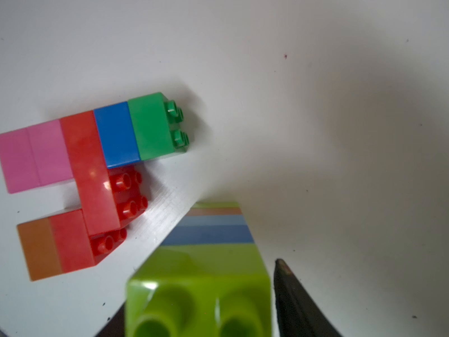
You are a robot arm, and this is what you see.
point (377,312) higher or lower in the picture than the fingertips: Lower
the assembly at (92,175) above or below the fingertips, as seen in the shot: Above
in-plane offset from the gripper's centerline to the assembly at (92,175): Left by 73 millimetres / up by 36 millimetres
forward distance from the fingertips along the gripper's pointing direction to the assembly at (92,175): 30 millimetres
